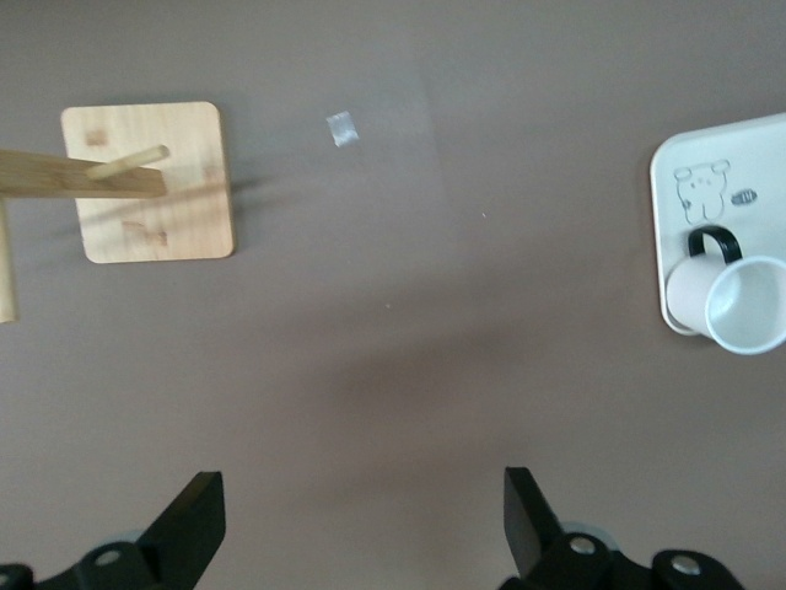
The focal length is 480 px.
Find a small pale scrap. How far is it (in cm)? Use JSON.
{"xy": [342, 128], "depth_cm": 49.1}
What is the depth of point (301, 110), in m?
0.487
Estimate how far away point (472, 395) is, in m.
0.552
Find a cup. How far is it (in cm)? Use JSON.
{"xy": [727, 298], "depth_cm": 53.2}
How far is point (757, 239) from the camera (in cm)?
51.9
